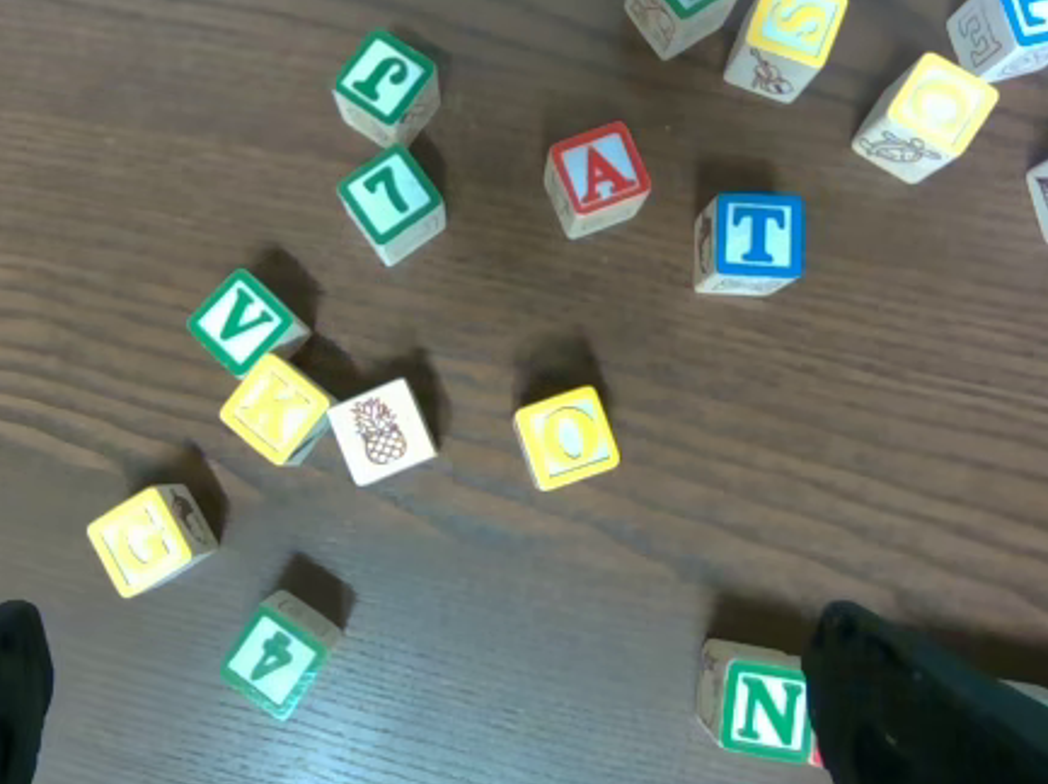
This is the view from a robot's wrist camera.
Would you mind estimating how wide the yellow-faced cube at pixel (562, 427) is?
0.031 meters

Let me know the depth of the blank yellow cube at pixel (153, 538).
0.280 meters

